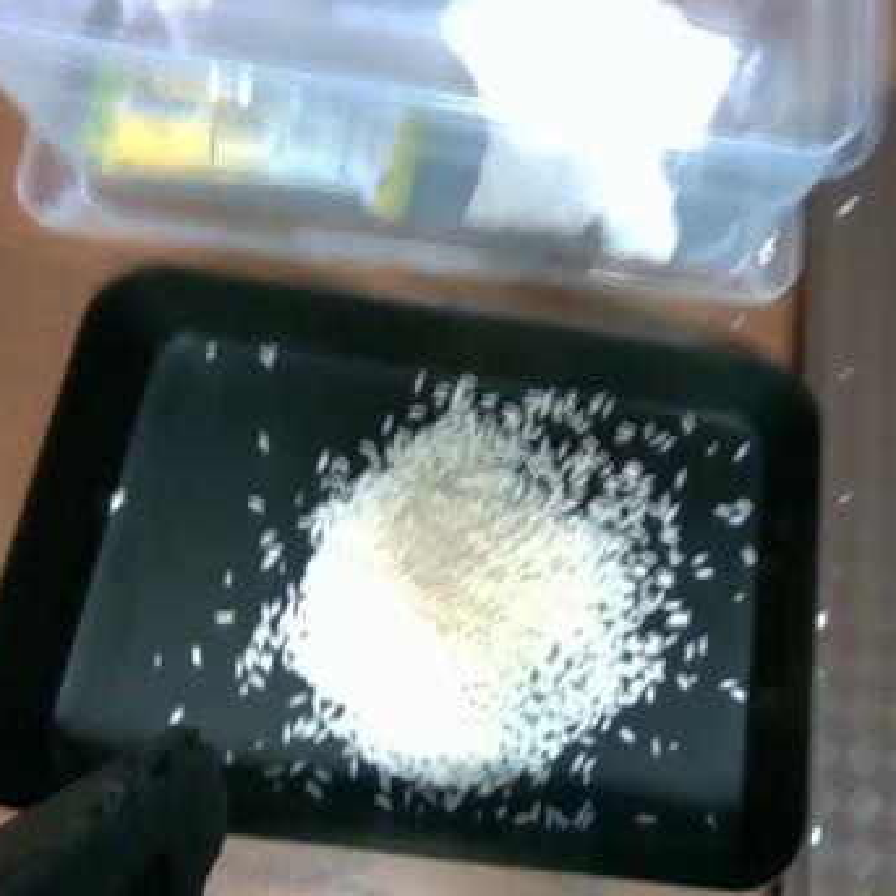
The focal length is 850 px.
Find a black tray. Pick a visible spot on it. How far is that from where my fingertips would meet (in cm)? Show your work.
Where the fingertips would meet: at (559, 769), depth: about 9.5 cm
Black tray: at (111, 586), depth: about 31.0 cm
Ahead = object depth - fingertip depth = 31.0 - 9.5 = 21.5 cm
Right of the fingertips: about -16.7 cm
Down from the fingertips: about 0.9 cm
Total distance = sqrt(ahead^2 + right^2 + down^2) = sqrt(21.5^2 + (-16.7)^2 + 0.9^2) = 27.2 cm
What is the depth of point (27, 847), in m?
0.066
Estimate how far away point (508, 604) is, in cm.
32.0
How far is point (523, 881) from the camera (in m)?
0.299
